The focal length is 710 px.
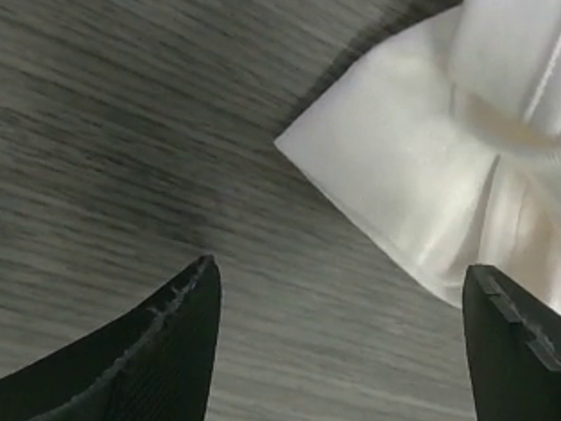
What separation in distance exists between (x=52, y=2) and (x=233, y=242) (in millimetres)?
61

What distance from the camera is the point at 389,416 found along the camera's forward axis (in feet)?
0.633

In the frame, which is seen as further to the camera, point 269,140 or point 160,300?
point 269,140

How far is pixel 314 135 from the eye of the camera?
151 millimetres

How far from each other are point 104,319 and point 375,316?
6.5 cm

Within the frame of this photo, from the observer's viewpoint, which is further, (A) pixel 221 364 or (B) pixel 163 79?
(A) pixel 221 364

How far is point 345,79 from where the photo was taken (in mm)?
149

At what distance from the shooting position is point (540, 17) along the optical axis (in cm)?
12.7

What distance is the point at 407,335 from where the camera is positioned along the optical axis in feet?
0.603

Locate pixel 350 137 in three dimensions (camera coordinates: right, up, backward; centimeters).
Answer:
(1.5, 1.6, -15.3)

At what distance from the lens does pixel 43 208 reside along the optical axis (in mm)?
144

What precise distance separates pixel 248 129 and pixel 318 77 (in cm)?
1.8

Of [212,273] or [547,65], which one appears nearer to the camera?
[547,65]

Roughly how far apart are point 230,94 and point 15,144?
0.137ft

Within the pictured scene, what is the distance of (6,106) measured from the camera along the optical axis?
0.135 metres

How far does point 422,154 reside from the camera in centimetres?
16.0

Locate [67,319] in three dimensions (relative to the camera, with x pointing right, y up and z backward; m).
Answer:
(-0.045, -0.023, -0.155)

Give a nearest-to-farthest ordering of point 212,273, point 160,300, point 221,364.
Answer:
point 160,300
point 212,273
point 221,364

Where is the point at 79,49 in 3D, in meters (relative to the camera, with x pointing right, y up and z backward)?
(-0.037, 0.030, -0.134)

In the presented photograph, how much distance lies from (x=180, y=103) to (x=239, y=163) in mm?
18

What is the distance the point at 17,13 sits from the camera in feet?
0.423

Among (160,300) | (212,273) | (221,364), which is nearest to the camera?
(160,300)

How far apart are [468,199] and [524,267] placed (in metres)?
0.021
